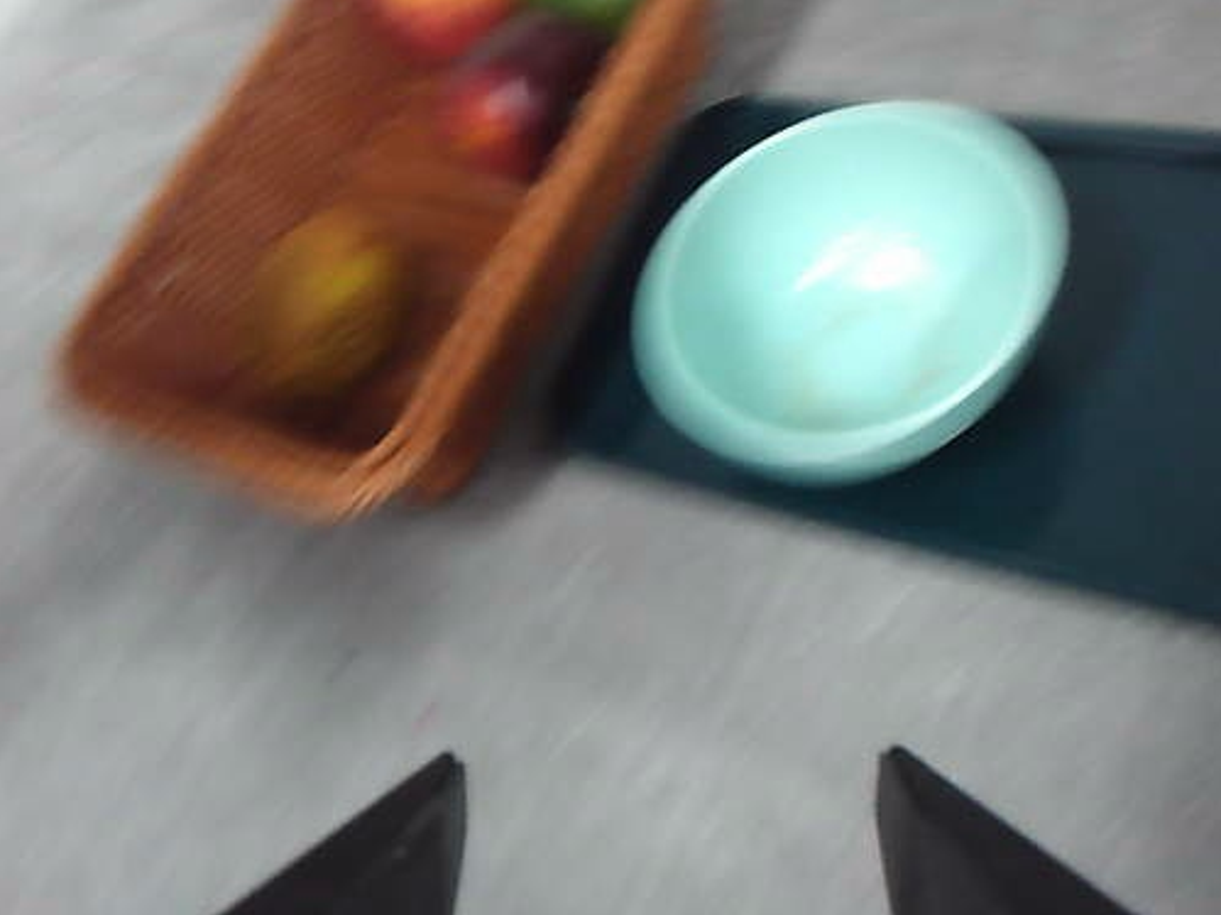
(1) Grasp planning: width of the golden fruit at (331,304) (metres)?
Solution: About 0.081 m across.
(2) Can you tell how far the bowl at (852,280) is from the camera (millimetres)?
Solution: I'd estimate 381 mm.
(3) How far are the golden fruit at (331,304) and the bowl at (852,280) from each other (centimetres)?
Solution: Somewhere around 19.8 cm.
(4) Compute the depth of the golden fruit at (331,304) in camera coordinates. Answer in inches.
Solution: Roughly 16.7 in.
